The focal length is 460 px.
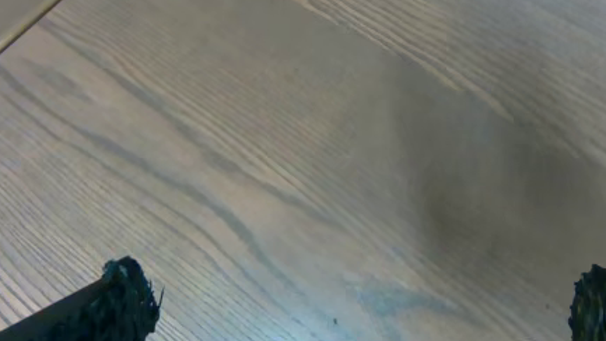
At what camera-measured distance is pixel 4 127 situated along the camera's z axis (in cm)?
50.8

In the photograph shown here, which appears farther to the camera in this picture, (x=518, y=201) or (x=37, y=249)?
(x=37, y=249)

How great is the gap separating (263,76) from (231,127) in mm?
65

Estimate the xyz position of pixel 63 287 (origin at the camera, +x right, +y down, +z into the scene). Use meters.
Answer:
(-0.210, 0.103, 0.439)

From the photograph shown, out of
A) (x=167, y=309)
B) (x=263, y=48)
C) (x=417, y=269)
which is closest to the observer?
(x=417, y=269)

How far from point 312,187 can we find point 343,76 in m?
0.124

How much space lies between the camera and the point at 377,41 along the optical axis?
475 mm

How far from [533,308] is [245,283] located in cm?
24.6

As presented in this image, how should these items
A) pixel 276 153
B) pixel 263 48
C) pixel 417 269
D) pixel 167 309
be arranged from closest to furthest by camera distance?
1. pixel 417 269
2. pixel 167 309
3. pixel 276 153
4. pixel 263 48

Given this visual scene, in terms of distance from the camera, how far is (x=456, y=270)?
0.384m

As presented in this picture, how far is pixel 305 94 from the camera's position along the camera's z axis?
466 mm

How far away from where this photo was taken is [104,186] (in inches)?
18.35

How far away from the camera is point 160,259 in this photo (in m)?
0.432

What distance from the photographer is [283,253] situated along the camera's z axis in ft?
1.362

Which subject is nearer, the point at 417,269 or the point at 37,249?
the point at 417,269

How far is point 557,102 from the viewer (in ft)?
1.376

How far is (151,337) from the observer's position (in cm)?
41.1

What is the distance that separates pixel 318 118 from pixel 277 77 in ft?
0.214

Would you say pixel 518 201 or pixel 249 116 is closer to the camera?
pixel 518 201

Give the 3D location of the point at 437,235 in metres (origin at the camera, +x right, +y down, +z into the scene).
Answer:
(0.120, 0.058, 0.397)

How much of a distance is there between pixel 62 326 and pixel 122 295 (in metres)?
0.018

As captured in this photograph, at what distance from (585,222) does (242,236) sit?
1.010 ft

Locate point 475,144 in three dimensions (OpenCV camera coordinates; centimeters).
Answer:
(16.5, -2.5, 41.9)
